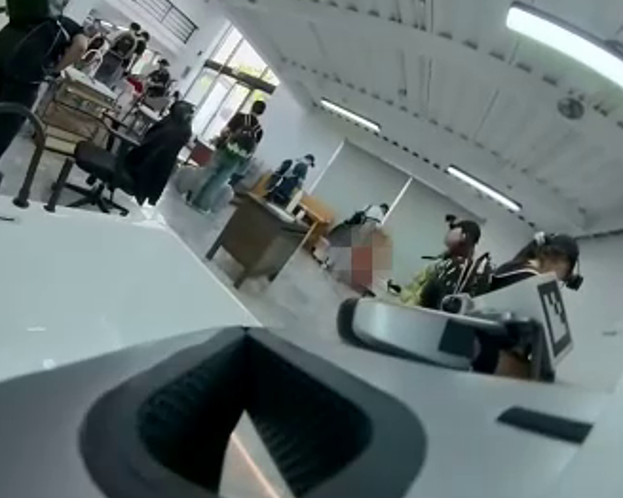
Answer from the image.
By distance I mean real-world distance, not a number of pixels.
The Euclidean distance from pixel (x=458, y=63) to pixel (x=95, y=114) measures 3.38 metres.
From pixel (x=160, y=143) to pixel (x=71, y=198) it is 0.79 metres.
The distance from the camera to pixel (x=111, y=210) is 1.78 metres.
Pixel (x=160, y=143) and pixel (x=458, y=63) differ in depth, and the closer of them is pixel (x=160, y=143).
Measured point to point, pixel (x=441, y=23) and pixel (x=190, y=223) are 2.95 metres apart.
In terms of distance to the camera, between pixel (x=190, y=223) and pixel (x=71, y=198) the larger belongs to pixel (x=190, y=223).
